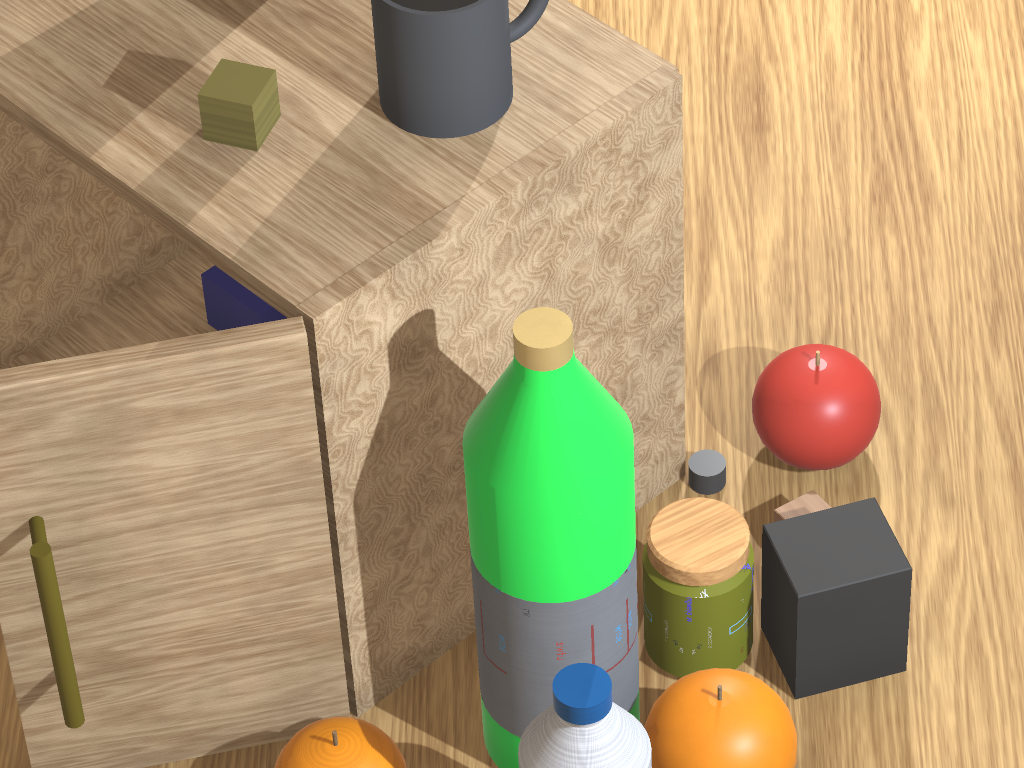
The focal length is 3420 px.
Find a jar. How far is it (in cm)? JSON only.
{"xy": [698, 587], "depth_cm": 188.8}
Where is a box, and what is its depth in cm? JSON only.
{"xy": [835, 597], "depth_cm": 187.9}
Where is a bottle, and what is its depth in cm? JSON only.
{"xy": [549, 532], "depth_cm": 174.4}
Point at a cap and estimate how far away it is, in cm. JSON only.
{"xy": [707, 472], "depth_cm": 203.8}
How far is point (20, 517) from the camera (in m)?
1.756
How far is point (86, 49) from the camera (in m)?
1.881
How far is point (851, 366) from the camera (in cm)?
202.5
